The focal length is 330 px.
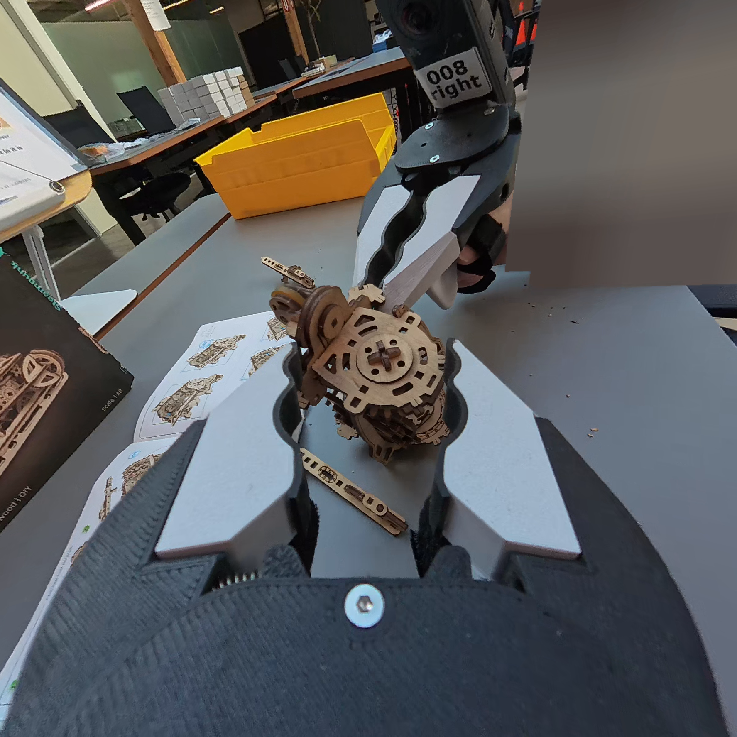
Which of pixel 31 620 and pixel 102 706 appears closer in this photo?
pixel 102 706

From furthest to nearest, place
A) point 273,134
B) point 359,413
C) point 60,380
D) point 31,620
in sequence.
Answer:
point 273,134
point 60,380
point 31,620
point 359,413

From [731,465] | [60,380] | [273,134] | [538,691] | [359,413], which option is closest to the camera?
[538,691]

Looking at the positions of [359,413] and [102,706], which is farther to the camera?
[359,413]

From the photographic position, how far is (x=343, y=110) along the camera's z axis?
631 millimetres

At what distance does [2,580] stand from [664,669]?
322 millimetres

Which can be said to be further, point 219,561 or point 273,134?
point 273,134

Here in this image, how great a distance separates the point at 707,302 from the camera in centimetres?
38.1

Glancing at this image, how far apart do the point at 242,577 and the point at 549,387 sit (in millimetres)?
203

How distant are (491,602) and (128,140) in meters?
6.277

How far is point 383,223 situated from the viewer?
20.1 centimetres

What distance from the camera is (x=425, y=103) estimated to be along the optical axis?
2.374m

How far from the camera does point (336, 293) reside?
0.140 metres

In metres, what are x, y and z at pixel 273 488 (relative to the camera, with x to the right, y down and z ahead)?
(-0.021, 0.026, 0.072)

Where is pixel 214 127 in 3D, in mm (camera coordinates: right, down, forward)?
(-1186, -1857, 2638)

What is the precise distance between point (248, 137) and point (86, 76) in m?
5.609

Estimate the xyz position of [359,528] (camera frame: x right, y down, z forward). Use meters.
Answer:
(-0.005, 0.086, 0.177)

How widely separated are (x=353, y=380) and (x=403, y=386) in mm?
21

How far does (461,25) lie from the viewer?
6.59 inches

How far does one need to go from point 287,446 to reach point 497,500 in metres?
0.050

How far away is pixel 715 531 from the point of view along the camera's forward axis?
14.0 centimetres

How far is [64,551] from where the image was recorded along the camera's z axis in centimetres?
21.0

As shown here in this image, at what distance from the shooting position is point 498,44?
188mm
